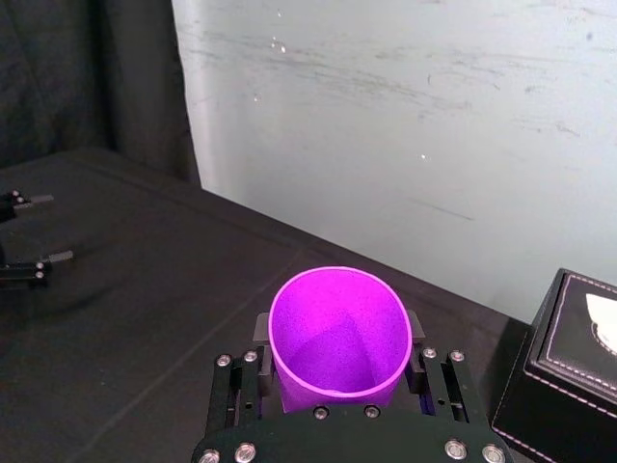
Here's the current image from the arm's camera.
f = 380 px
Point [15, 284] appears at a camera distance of 32.2cm.
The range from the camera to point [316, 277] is 18.4cm.
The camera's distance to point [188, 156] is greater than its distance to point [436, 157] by 22.7cm.
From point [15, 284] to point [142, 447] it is 17.6cm.
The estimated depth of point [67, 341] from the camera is 37.6cm.
